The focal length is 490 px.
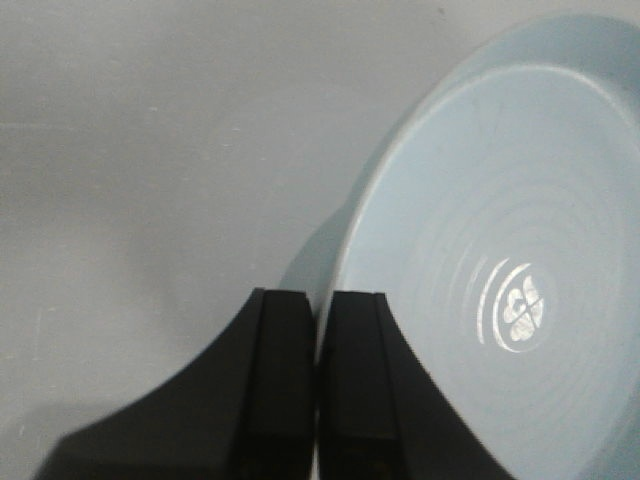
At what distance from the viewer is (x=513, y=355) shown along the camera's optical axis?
161 millimetres

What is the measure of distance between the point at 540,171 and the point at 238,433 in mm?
129

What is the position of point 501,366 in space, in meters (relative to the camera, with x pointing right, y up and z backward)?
(0.058, -0.048, -0.160)

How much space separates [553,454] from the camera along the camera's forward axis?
175 mm

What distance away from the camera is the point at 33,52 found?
0.150 meters

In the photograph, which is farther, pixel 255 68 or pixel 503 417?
pixel 255 68

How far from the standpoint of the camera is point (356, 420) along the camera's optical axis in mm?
74

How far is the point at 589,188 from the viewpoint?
6.58 inches

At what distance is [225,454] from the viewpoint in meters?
0.063

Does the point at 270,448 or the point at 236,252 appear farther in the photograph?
the point at 236,252

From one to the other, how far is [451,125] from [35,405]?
15.8cm

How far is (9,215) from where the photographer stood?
0.496 feet

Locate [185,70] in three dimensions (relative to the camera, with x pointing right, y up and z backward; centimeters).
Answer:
(-4.7, 5.1, -17.1)

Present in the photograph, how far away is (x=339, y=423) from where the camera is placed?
0.074 meters

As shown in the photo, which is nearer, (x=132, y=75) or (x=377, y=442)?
(x=377, y=442)

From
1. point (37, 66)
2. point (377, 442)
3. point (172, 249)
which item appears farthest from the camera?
point (172, 249)

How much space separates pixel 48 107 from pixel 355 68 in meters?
0.113

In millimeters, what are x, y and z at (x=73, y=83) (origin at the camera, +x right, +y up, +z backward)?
(-78, 42, -155)

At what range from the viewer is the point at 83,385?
0.546 feet

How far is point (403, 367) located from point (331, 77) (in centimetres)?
13.8

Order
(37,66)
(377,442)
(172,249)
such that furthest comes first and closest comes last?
(172,249), (37,66), (377,442)

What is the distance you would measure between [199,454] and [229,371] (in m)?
0.020

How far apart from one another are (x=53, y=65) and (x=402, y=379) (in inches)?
5.50
